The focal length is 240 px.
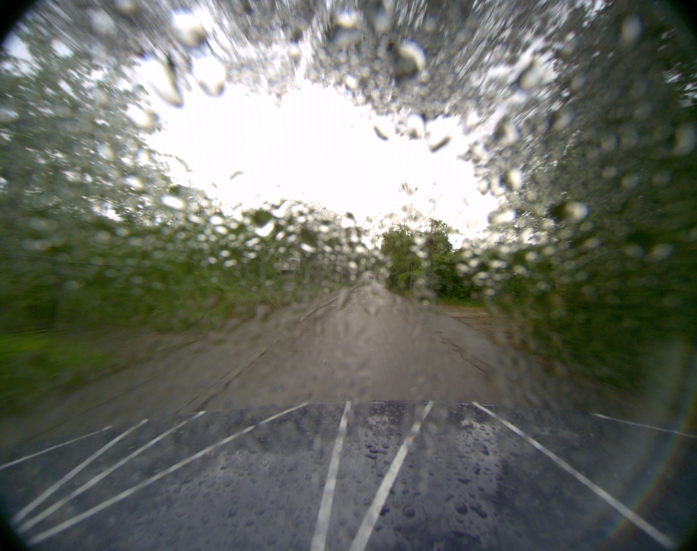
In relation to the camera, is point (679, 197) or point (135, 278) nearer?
point (679, 197)

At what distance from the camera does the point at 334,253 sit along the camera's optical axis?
34064 mm

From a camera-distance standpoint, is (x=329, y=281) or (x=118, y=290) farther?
(x=329, y=281)

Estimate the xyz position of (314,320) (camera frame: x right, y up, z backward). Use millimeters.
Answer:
(-1341, -1576, -9249)

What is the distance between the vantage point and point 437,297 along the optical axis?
1357cm

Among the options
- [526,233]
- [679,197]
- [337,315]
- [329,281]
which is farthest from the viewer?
[329,281]

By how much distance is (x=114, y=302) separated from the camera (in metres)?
6.37

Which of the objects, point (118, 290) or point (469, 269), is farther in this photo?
point (469, 269)

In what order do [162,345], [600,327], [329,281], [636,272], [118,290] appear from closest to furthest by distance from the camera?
[636,272]
[600,327]
[162,345]
[118,290]
[329,281]

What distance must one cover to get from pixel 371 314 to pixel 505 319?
16.8 ft

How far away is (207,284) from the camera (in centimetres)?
845

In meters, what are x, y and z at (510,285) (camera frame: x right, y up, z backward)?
(9.03, -0.43, -13.76)

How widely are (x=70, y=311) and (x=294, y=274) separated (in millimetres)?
9516

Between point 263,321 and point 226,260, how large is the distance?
4.80 m

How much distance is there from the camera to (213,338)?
6183 mm

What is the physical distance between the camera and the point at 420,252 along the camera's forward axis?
2070 centimetres

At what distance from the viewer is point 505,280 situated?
1422 cm

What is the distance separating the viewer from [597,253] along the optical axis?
4101 millimetres

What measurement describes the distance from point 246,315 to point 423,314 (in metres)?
6.76

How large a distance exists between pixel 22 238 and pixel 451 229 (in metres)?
24.0

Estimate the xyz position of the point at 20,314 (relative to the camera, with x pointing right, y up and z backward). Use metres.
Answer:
(-7.24, -0.80, -5.38)

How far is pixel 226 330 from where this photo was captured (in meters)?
6.96

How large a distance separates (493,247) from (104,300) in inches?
649
